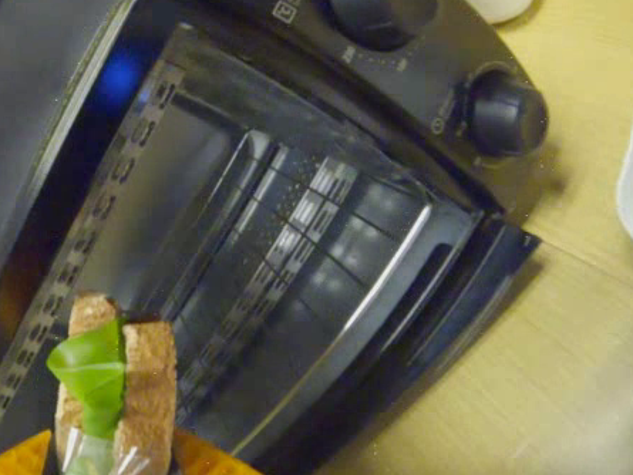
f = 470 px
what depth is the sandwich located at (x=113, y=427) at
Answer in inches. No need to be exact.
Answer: 4 inches
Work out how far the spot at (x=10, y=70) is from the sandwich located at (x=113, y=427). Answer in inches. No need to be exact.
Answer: 22 inches
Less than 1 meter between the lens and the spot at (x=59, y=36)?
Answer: Yes
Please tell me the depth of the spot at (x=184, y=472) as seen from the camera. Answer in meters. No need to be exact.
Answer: 0.11 meters
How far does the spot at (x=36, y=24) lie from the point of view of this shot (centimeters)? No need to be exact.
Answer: 43 centimeters
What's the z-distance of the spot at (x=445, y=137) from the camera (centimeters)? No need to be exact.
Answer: 16 centimeters
